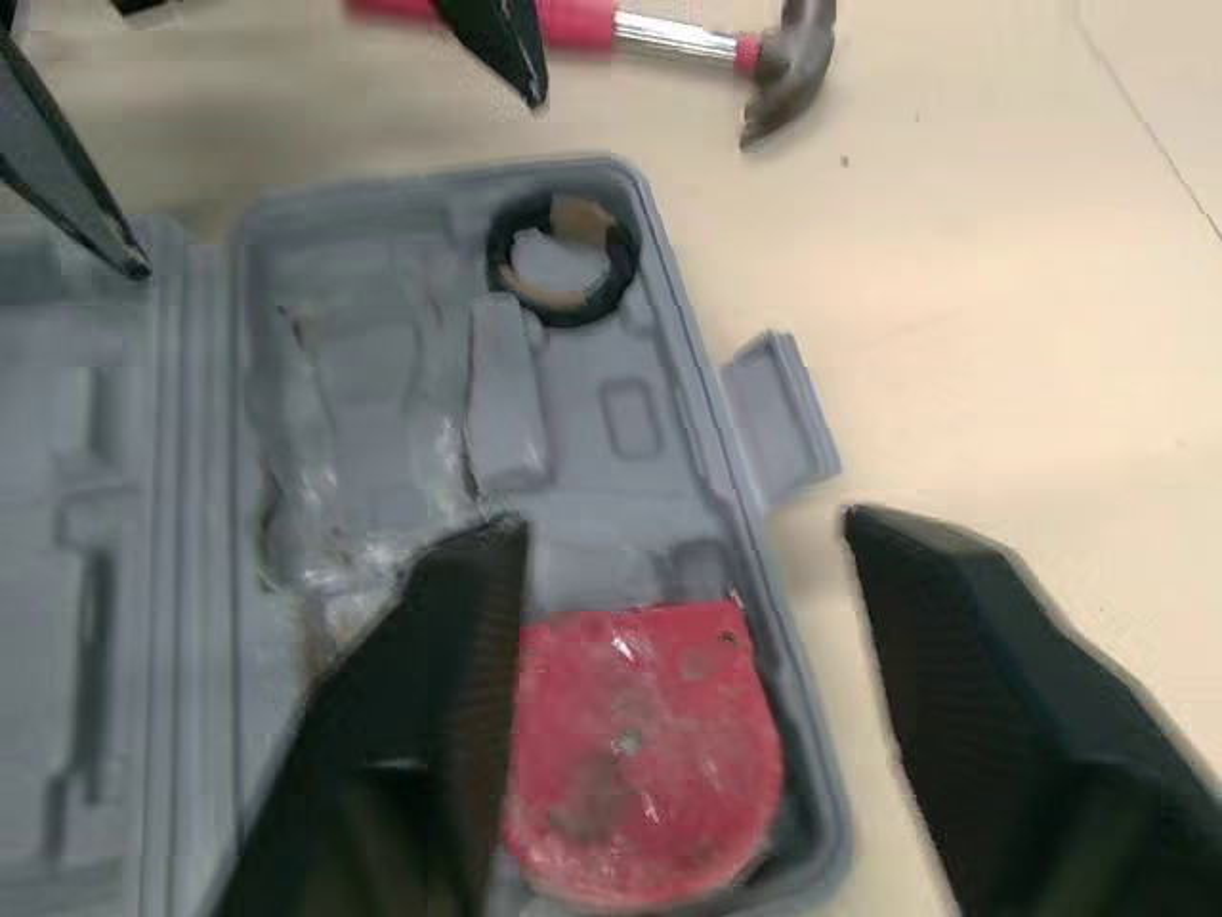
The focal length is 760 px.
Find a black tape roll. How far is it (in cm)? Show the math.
Pixel: (566, 218)
Edge pixels: (497, 215), (620, 297)
Span in pixels = sqrt((620 - 497)**2 + (297 - 215)**2) = 148 px
Real span ~ 4.4 cm
Depth = focal length * real span / span in pixels = 760 * 4.4 / 148 = 22.6 cm
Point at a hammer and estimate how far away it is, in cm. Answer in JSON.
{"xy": [787, 58], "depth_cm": 25.9}
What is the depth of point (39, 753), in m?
0.152
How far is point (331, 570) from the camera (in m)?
0.176
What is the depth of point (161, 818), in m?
0.148
